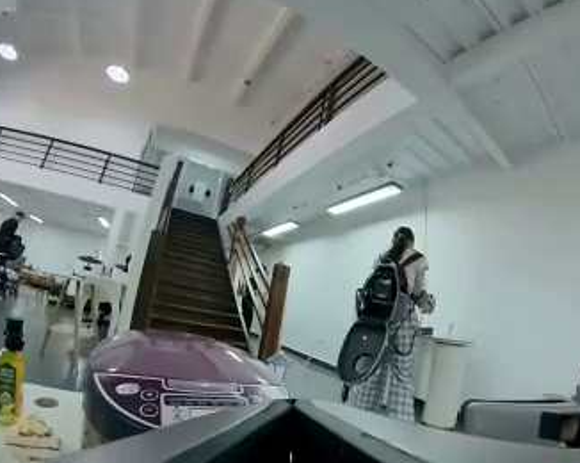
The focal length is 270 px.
Prompt: For the point at (435, 241) and the point at (429, 398), which is farther from the camera?
a: the point at (435, 241)
b: the point at (429, 398)
Response: a: the point at (435, 241)

Prompt: For the point at (459, 48) and the point at (153, 212), which is farther from the camera?
a: the point at (459, 48)
b: the point at (153, 212)
Response: b: the point at (153, 212)

Prompt: For the point at (139, 59) and the point at (465, 264), which is farther from the camera?
a: the point at (139, 59)
b: the point at (465, 264)
Response: a: the point at (139, 59)

Prompt: How far do you reckon the point at (465, 264) is from the point at (201, 145)?
a: 64.3 feet
b: 107.2 feet
c: 38.6 feet
d: 23.1 feet
Response: d: 23.1 feet

Prompt: Can you tell how far the point at (201, 145) is from the camera?
a: 15.8 feet
b: 24.1 feet
Response: b: 24.1 feet

